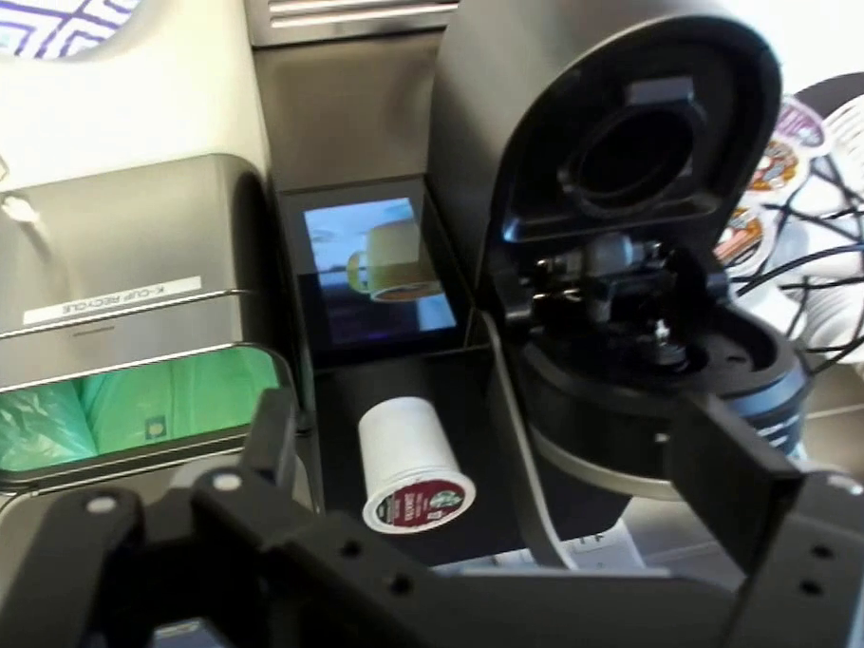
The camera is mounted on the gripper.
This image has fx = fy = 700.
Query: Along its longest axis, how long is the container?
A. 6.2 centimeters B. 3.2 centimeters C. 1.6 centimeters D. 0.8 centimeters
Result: A
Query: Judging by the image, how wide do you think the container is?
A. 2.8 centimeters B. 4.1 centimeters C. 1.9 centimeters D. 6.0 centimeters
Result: B
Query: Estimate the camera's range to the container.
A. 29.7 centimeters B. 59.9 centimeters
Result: A
